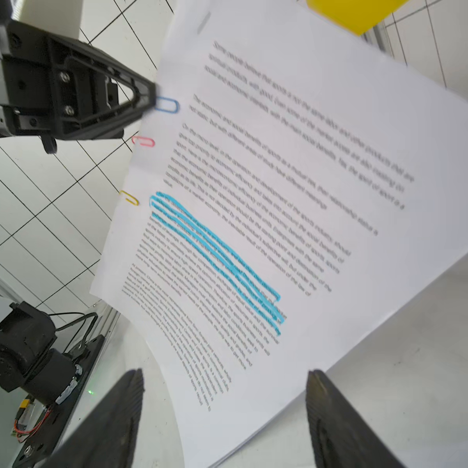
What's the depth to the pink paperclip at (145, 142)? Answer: 20.7 centimeters
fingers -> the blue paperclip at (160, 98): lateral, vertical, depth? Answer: 4.7 centimeters to the left / 8.5 centimeters up / 14.7 centimeters forward
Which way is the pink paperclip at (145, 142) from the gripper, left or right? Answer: Left
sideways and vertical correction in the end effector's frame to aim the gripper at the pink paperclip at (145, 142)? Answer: 6.4 centimeters to the left / 5.6 centimeters up
